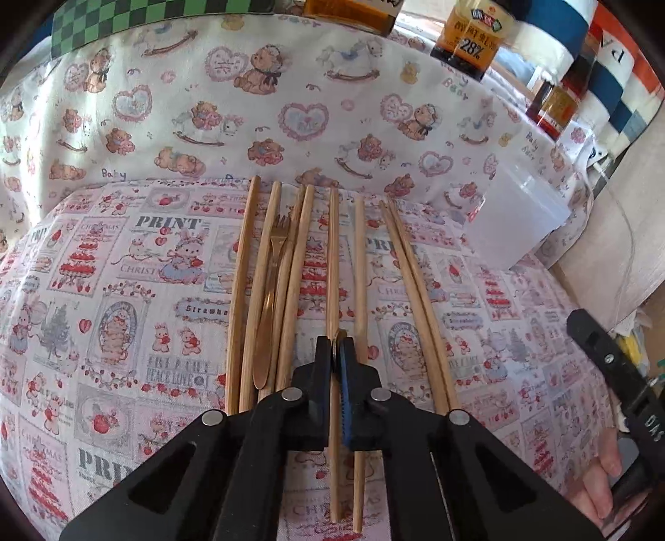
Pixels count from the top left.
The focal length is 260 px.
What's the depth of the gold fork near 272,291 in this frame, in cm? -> It's roughly 14.5 cm from the lens.
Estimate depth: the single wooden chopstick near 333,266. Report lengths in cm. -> The single wooden chopstick near 333,266 sits about 16.8 cm away.
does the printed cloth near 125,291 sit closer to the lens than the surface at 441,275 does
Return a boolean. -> true
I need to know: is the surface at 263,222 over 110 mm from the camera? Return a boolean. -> true
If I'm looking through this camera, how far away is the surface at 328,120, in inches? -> That's 6.5 in.
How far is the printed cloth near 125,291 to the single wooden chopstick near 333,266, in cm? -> About 13.7 cm.
